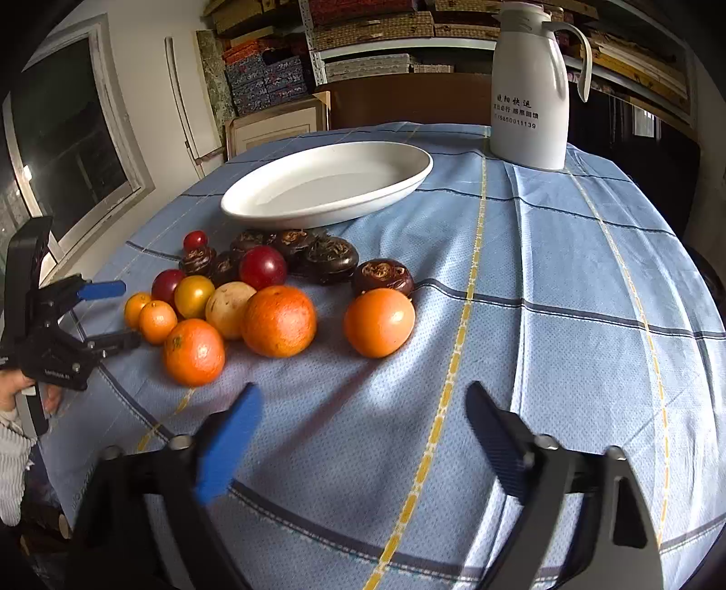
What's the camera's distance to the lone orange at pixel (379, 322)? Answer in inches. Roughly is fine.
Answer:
About 6 in
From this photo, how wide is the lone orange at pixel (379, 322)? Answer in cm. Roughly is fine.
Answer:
About 4 cm
